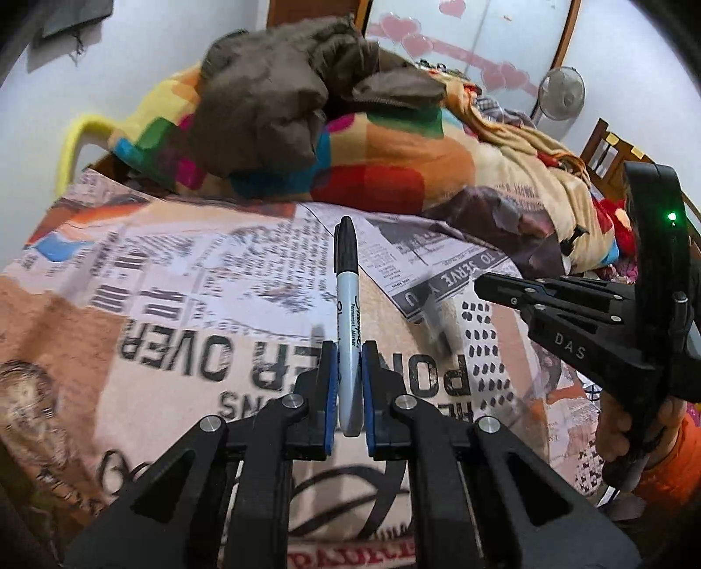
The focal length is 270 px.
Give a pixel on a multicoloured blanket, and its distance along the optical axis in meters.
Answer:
(394, 158), 0.385 meters

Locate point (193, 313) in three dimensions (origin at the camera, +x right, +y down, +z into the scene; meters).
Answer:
(-0.146, 0.029, 0.218)

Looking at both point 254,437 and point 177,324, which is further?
point 177,324

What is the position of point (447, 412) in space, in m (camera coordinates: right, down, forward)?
(0.082, 0.111, 0.200)

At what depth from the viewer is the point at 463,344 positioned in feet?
0.804

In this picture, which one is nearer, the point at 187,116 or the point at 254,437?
the point at 254,437

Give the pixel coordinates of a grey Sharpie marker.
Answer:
[348,307]

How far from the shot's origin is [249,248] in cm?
27.5

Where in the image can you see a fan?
(561, 94)

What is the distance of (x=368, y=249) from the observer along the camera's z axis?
0.301 m

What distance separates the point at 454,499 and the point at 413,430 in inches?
1.01

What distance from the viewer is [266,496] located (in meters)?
0.042

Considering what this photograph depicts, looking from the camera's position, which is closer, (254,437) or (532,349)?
(254,437)

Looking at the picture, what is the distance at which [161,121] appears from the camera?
40.4 centimetres

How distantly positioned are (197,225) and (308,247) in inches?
5.78

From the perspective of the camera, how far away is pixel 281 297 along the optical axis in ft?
0.804

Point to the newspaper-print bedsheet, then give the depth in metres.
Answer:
(175, 307), 0.219 metres

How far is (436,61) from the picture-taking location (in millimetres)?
1371

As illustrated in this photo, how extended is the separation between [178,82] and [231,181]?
39.9 centimetres

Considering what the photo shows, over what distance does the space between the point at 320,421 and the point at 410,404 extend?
0.028 metres

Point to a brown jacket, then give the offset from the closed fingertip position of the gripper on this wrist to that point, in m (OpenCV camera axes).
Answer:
(285, 92), offset (-0.075, -0.253, 0.116)

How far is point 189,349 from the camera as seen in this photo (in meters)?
0.197
